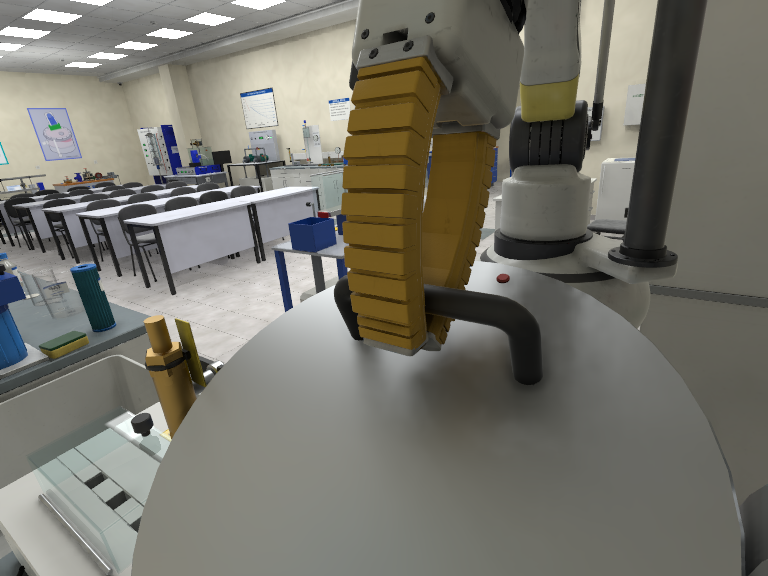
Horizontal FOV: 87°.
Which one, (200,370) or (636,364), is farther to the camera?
(200,370)

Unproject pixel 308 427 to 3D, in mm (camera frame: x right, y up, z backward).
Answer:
(-39, -72, -208)

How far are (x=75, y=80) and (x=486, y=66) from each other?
1385.0 centimetres

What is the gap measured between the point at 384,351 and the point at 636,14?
20.943 ft

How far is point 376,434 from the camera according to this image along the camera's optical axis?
0.194 meters

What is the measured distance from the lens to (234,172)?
9.797m

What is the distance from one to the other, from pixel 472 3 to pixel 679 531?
0.667ft

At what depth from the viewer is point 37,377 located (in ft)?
3.458

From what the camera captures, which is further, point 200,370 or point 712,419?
point 712,419

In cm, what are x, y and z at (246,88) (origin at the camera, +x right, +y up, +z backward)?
(-293.3, 425.5, -865.9)

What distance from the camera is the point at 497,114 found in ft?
0.672

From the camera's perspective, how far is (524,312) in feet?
0.560

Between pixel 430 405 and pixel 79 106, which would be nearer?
pixel 430 405

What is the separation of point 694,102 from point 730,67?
0.321 feet

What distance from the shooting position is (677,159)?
54.3 centimetres

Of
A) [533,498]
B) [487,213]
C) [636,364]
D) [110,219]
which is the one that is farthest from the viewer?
[487,213]

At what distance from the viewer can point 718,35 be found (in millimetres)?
1031

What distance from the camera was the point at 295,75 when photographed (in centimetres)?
784.1

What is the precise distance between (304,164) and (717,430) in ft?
26.678

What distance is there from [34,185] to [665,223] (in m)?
12.876

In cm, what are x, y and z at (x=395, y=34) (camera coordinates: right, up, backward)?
(0.5, 10.8, -17.2)

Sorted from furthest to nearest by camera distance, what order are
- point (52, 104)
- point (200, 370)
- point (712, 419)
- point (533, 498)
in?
point (52, 104)
point (712, 419)
point (200, 370)
point (533, 498)

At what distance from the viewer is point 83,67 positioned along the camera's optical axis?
9490 mm
